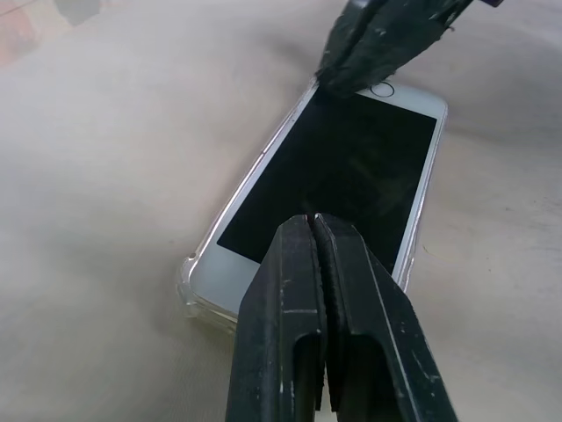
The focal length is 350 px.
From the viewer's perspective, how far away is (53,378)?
91 millimetres

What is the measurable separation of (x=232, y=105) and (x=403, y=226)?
0.093 meters

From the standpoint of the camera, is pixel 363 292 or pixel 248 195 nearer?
pixel 363 292

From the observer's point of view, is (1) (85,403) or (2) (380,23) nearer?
(1) (85,403)

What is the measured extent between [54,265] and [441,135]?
15.4 centimetres

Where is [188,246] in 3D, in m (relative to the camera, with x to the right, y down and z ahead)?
(-0.031, 0.011, 0.115)

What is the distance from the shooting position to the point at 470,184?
0.143m

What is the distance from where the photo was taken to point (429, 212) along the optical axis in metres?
0.131

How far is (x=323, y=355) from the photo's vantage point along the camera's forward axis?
0.192 ft

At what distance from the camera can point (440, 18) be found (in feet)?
0.392

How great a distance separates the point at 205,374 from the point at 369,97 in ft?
0.411

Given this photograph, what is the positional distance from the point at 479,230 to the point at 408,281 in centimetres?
4.1

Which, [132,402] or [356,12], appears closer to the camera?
[132,402]

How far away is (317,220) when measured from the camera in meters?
0.086

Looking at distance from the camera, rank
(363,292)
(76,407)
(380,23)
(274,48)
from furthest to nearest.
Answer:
(274,48)
(380,23)
(76,407)
(363,292)

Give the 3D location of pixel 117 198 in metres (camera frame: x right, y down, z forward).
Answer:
(-0.059, -0.005, 0.125)

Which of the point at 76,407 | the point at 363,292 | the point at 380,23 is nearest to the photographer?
the point at 363,292

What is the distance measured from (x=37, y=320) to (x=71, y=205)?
4.1cm

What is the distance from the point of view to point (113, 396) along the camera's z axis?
9.0cm

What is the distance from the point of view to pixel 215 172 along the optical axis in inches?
5.32

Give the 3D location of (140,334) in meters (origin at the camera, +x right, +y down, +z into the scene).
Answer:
(-0.040, 0.035, 0.099)

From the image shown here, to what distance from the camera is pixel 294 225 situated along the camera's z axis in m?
0.083
